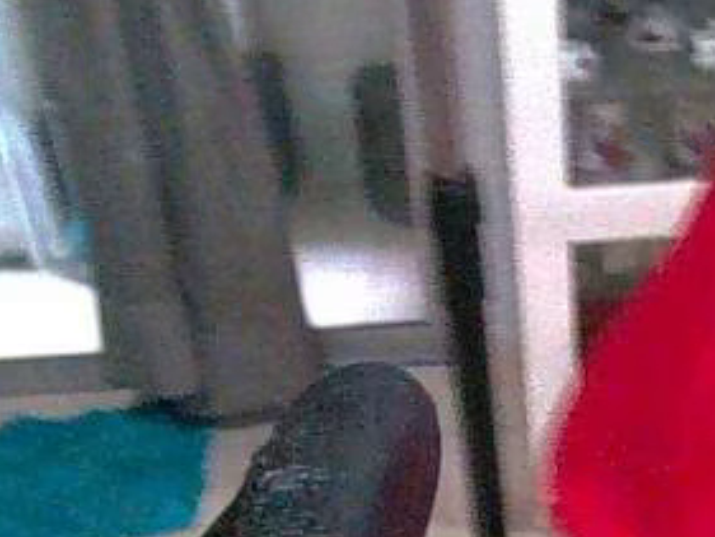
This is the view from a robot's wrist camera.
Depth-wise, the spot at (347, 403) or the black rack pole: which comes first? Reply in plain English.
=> It's the spot at (347, 403).
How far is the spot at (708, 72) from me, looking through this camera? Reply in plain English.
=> It's about 99 centimetres away.
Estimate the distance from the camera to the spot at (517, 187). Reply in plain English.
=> Roughly 102 centimetres from the viewpoint.
